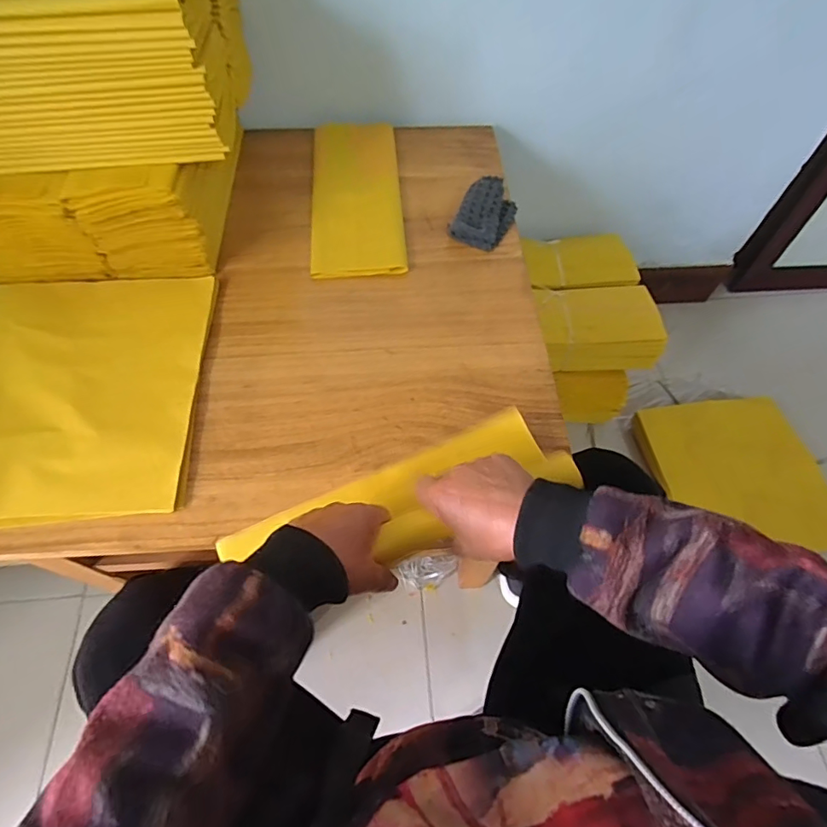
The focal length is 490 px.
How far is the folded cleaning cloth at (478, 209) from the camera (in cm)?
66.9
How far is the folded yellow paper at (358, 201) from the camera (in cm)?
69.8
